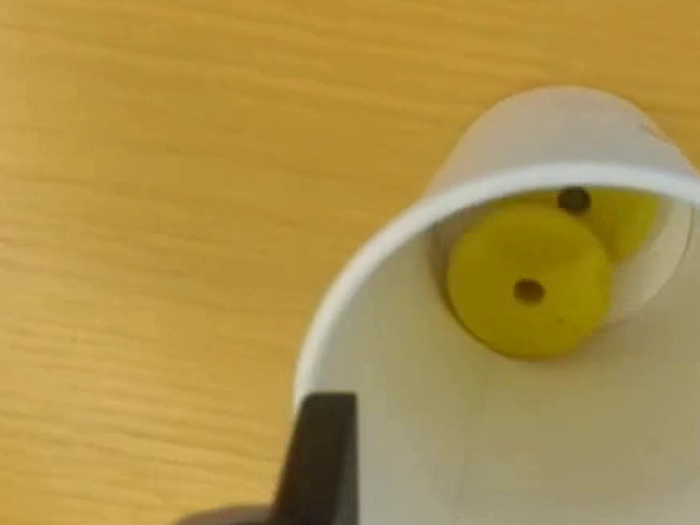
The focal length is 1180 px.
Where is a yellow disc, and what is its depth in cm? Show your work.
Pixel: (527, 269)
Edge pixels: (473, 223), (586, 337)
Apparent size = sqrt((586 - 473)^2 + (337 - 223)^2) = 161 px
Real size ≈ 3.8 cm
Depth = focal length * real size / apparent size = 1180 * 3.8 / 161 = 27.9 cm
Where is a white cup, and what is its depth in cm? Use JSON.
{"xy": [612, 487], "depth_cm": 22.6}
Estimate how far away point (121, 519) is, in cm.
32.5
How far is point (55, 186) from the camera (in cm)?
28.7
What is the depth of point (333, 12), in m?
0.266
